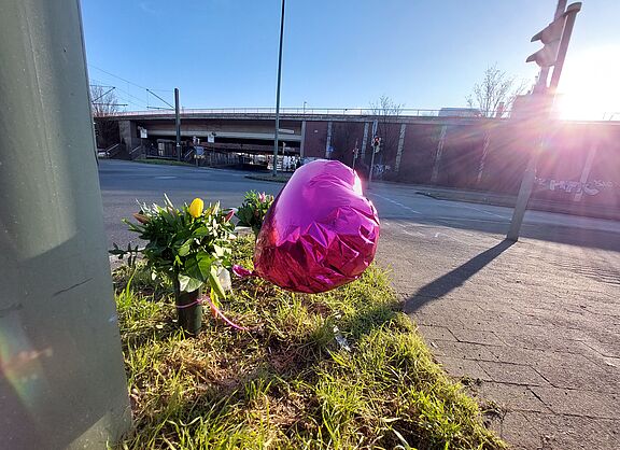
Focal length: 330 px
Relative to the camera, the pink ribbon sits at a depth of 1.043 metres.
The shiny pink foil has a width of 0.393 metres.
The shiny pink foil sits 0.927 metres from the camera.
